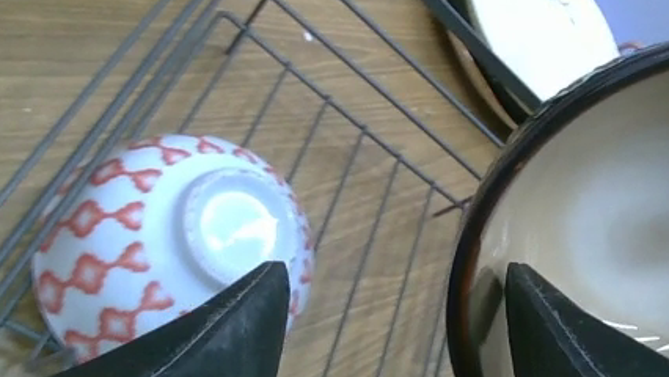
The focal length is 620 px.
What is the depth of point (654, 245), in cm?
15.2
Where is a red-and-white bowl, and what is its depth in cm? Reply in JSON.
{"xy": [176, 241], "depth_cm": 22.2}
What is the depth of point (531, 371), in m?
0.11
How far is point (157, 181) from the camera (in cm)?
23.0
